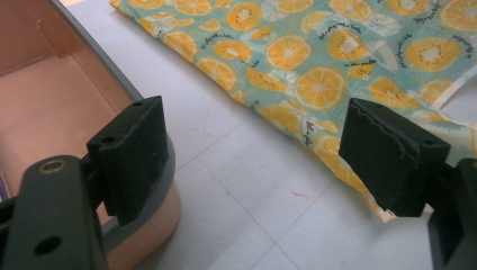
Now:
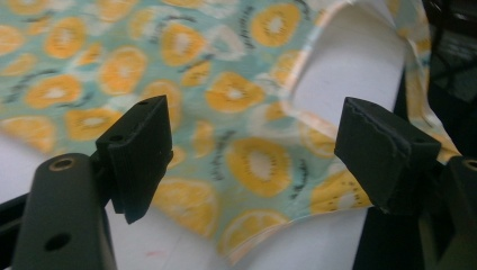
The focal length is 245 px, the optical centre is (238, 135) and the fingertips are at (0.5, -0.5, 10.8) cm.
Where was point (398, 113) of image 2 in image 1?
out of view
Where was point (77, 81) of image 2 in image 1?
[248, 49]
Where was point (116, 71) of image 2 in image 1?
[281, 51]
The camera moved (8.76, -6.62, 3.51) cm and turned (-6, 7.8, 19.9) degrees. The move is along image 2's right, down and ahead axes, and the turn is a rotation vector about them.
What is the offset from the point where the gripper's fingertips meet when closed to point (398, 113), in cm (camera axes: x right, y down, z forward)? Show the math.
In image 1: out of view, so can't triangulate
Depth ≈ 20.6 cm
Right of the camera ≈ 13.6 cm
Down from the camera ≈ -1.9 cm
From the fingertips = (right, down, depth) − fingertips = (13.6, -1.9, 20.6) − (0.5, -0.5, 10.8) = (13.1, -1.4, 9.8) cm
Between the fingers? no
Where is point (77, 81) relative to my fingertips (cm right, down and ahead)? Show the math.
In image 1: (248, 49)
Lens distortion: small
Corrected for the turn = (248, 49) rotated by (6, -7.8, -19.9) degrees = (179, 26)
Disparity in x = 179 − 77 = 102 px
Pixels from centre = 179 − 238 = -59 px
Depth = (focal length × move right − pixels from centre × move ahead) ÷ disparity = (245 × 8.76 − (-59) × 3.51) ÷ 102 = (2146.2 − (-207.09)) ÷ 102 = 2353.29 ÷ 102 = 23.1 cm
Right of the camera ≈ -15.4 cm
Down from the camera ≈ -5.1 cm
From the fingertips = (right, down, depth) − fingertips = (-15.4, -5.1, 23.1) − (0.5, -0.5, 10.8) = (-15.9, -4.6, 12.3) cm
Between the fingers? no
